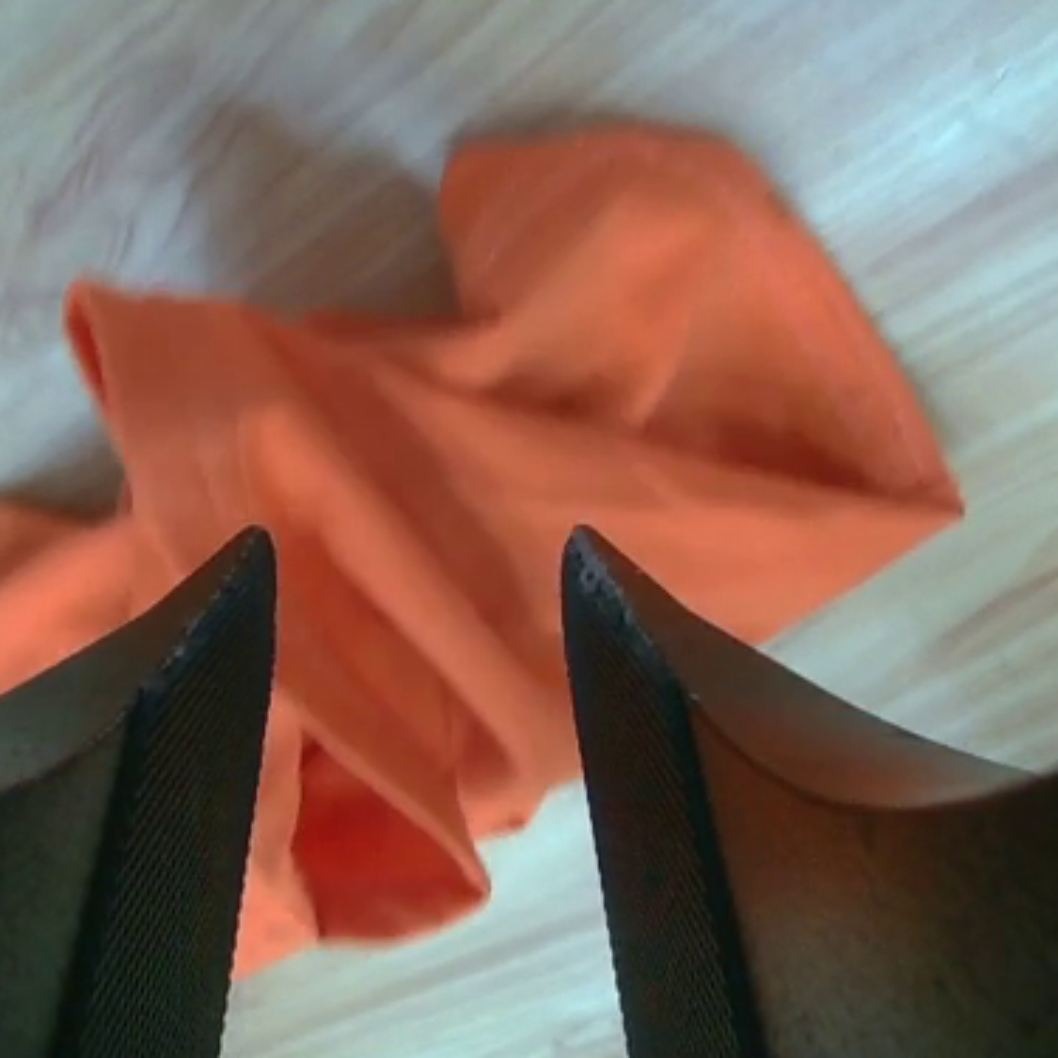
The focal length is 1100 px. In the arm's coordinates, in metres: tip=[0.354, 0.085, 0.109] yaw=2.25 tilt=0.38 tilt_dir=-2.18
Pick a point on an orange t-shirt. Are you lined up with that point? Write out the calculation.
Orange t-shirt: pixel (667, 306)
Where the gripper would land: (456, 380)
Offset right in the picture: about 0.038 m
Offset up in the picture: about 0.009 m
Picture right, in the arm's axes = (cos(yaw), sin(yaw)) = (cos(2.25), sin(2.25)) = (-0.628, 0.778)
Picture up, in the arm's axes = (-sin(yaw), cos(yaw)) = (-0.778, -0.628)
Move = offset right * picture right + offset up * picture up = 0.038 * (-0.628, 0.778) + 0.009 * (-0.778, -0.628) = (-0.031, 0.024) m
Goal = tip + move = (0.354, 0.085) + (-0.031, 0.024) = (0.323, 0.109) m
Distance to move = sqrt((-0.031)^2 + 0.024^2) = 0.039 m
Lined up (within 0.02 m)? 0.039 >= 0.02, so no
